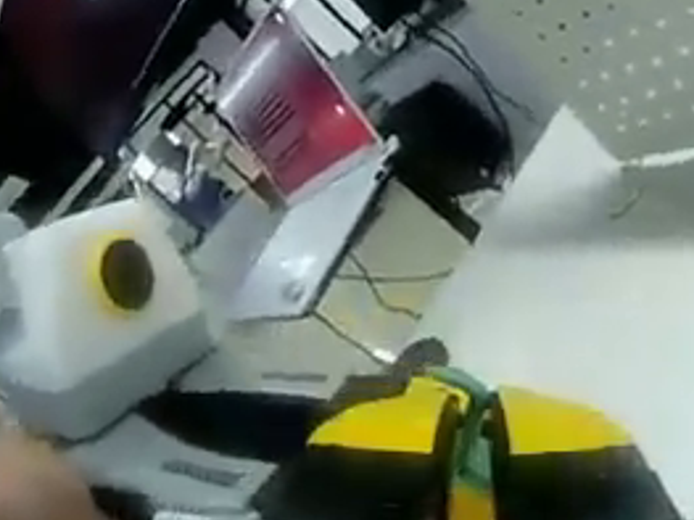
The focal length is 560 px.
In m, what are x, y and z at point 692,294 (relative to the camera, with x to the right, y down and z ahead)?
(0.216, 0.032, 0.309)

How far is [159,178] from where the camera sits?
5.381 meters

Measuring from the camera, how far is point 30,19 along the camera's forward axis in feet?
2.494

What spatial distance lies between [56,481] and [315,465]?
11.7 cm

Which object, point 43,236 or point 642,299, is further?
point 642,299

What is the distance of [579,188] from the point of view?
0.503 m

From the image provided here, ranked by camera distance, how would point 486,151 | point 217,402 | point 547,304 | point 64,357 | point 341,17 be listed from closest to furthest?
point 64,357, point 217,402, point 547,304, point 486,151, point 341,17

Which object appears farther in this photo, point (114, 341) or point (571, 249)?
point (571, 249)

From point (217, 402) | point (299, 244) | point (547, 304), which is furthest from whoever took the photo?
point (299, 244)

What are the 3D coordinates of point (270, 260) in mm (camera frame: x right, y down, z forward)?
(-122, 3, 895)

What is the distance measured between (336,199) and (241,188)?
4277 millimetres

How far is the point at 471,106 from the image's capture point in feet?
8.605

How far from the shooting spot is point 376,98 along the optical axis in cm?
348.9

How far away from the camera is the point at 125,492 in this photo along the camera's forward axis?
0.137 m

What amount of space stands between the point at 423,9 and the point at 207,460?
9.592 ft

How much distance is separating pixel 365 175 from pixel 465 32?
79.95 inches

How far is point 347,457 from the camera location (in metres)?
0.087

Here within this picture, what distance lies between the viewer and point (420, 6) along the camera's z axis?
2695mm

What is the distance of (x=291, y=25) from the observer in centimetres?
66.3

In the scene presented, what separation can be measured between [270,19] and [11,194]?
583.6 centimetres

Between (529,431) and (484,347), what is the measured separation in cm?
39.1

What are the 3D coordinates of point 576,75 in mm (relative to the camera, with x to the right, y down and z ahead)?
(176, -140, 387)

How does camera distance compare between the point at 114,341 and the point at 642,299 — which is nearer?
the point at 114,341
